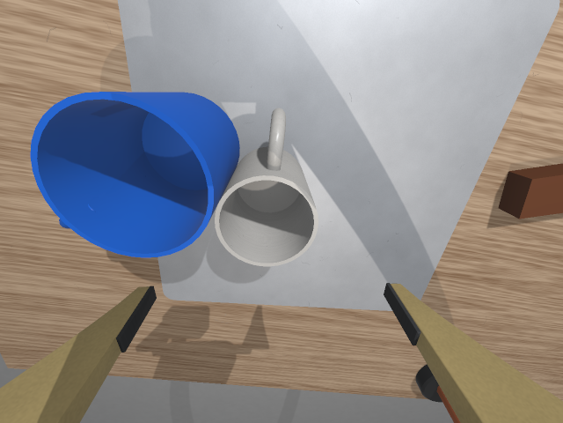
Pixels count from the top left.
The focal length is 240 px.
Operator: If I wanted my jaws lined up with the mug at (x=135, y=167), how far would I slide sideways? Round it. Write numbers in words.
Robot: twelve centimetres to the left
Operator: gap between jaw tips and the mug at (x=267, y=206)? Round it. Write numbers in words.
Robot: seventeen centimetres
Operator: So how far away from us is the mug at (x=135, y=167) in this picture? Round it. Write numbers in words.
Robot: twenty centimetres
